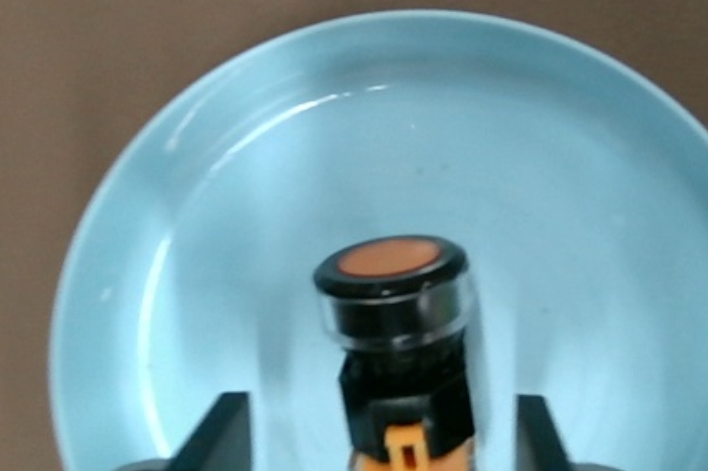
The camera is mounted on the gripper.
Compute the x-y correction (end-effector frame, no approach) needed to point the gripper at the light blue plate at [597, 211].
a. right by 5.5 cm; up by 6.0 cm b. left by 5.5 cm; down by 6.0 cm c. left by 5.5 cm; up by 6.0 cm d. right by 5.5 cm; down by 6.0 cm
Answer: a
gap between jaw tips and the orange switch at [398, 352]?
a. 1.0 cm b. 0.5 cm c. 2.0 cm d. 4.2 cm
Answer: d
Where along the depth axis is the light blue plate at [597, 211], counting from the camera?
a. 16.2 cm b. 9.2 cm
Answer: a
